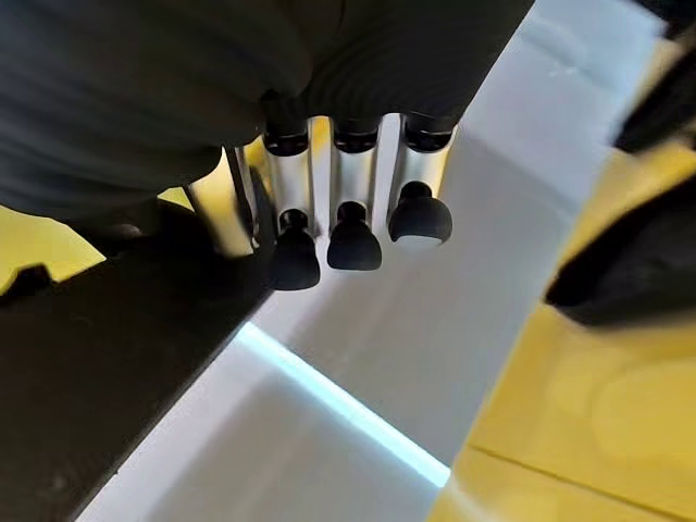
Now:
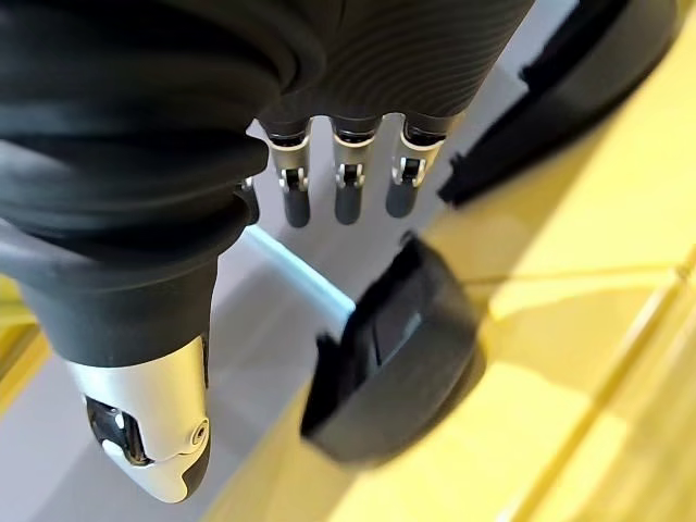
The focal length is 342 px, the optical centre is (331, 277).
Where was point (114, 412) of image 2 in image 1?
moved
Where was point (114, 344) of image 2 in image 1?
on the gripper
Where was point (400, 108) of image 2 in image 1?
on the gripper
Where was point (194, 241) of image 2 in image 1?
on the gripper
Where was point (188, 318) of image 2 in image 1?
on the gripper
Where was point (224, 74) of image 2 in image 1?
on the gripper
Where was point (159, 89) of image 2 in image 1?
on the gripper
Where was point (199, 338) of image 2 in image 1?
on the gripper
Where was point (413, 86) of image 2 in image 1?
on the gripper
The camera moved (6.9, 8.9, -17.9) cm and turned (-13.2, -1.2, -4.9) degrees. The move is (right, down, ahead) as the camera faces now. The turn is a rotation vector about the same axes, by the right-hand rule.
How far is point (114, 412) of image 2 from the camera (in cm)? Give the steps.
Match in image 1: it moved, so can't triangulate
Depth ≈ 8.2 cm
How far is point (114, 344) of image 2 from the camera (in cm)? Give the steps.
Match in image 1: it moves with the camera, so can't triangulate
Depth ≈ 7.1 cm
